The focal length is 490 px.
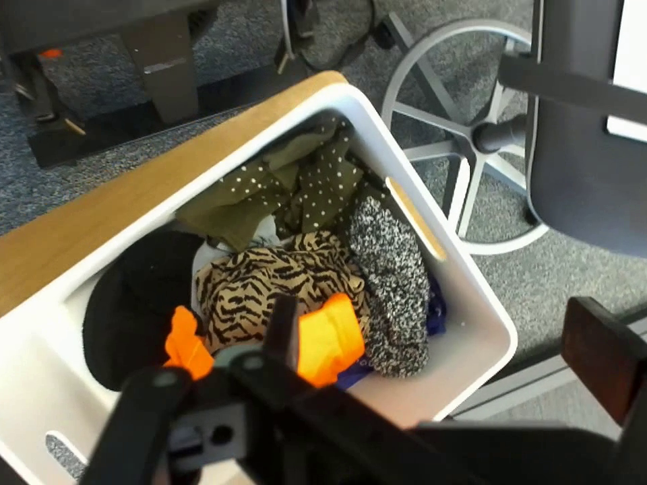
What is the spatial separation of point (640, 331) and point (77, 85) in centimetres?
173.3

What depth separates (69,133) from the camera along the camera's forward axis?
1.11 metres

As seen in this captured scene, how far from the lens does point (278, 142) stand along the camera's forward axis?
45.7 centimetres

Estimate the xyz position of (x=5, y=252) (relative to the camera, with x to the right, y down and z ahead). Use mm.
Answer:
(-322, 10, 514)

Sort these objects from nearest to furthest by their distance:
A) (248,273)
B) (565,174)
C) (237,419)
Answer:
(237,419) → (248,273) → (565,174)

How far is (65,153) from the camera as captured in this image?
3.638ft

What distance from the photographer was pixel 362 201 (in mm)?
462

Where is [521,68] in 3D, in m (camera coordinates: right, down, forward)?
(0.201, -0.176, 0.494)

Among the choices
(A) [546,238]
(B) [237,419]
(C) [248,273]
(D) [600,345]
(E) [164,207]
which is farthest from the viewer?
(A) [546,238]

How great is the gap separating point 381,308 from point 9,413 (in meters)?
0.33

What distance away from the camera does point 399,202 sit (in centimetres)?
46.1

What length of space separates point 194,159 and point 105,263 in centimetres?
14.5

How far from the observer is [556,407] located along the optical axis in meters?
1.50

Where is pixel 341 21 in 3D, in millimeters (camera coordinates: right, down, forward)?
(44, -542, 1215)

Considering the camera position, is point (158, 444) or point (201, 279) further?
point (201, 279)

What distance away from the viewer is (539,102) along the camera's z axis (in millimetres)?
531

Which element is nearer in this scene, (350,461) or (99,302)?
(350,461)

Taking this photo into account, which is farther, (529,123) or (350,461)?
(529,123)

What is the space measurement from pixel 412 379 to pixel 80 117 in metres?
1.02

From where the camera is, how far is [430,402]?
46.7 centimetres

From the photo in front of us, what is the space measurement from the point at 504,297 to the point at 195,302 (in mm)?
1152

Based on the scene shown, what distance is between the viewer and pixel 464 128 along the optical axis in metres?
1.06
